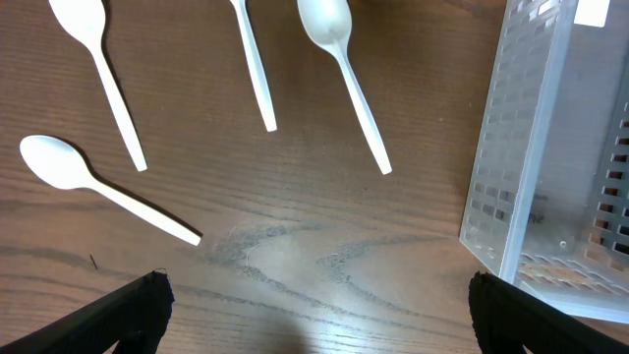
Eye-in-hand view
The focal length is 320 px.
Robot, how far forward along the tool axis is the white container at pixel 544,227 from your fingertips?
15.5 cm
Lateral shift needed to align the end effector with the white plastic spoon at pixel 53,158?
left by 22.0 cm
In this picture, the white container is left of the gripper or right?
right
In this picture, how far from the camera is the white plastic spoon at pixel 53,158?
26.4 cm
